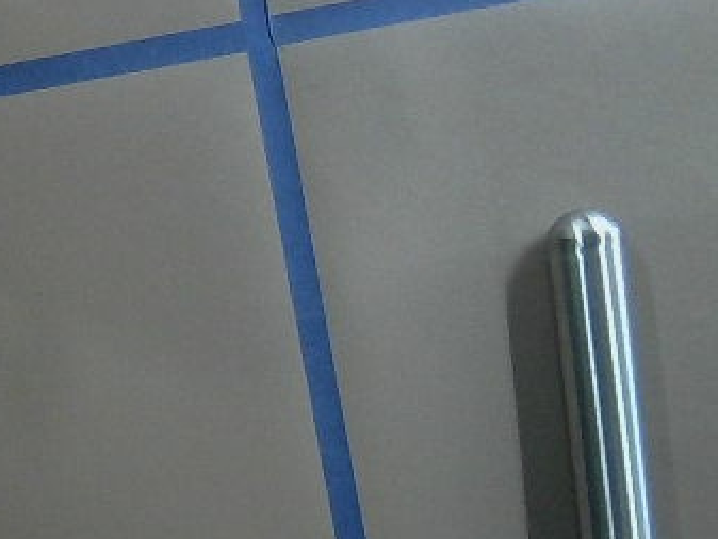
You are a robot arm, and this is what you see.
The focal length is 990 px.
Along the viewing direction, how far away is pixel (448, 335)? A rough figure will do.
From the viewpoint of this photo, pixel (448, 335) is 33 centimetres away.
Along the viewing direction, how far away is pixel (393, 254)? A rough figure will do.
From the viewpoint of this photo, pixel (393, 254) is 33 centimetres away.
Along the viewing direction, how far away is pixel (569, 418)? A rough figure will do.
From the viewpoint of this photo, pixel (569, 418) is 33 centimetres away.
Along the viewing direction, how far away is pixel (209, 226)? A rough figure will do.
From the viewpoint of this photo, pixel (209, 226) is 33 centimetres away.
Along the viewing direction, how far away is pixel (606, 199)? A rough figure will do.
From the viewpoint of this photo, pixel (606, 199) is 34 centimetres away.
Along the viewing direction, how far away is pixel (631, 324)? A rough figure will do.
From the viewpoint of this photo, pixel (631, 324) is 33 centimetres away.
Pixel (339, 382) — depth? A rough figure will do.
Pixel (339, 382) is at a depth of 33 centimetres.
